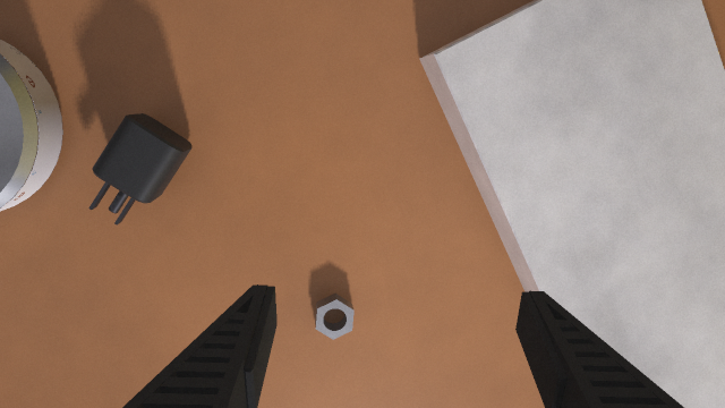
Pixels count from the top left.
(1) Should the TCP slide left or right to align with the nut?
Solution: Left.
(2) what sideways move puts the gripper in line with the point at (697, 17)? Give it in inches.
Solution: Right: 5.8 inches.
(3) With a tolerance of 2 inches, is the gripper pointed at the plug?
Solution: No.
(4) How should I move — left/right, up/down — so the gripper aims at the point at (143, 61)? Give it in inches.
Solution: Left: 4.5 inches and up: 1.4 inches.
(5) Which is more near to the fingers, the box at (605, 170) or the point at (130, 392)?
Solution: The box.
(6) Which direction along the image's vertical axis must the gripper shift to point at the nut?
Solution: Down.
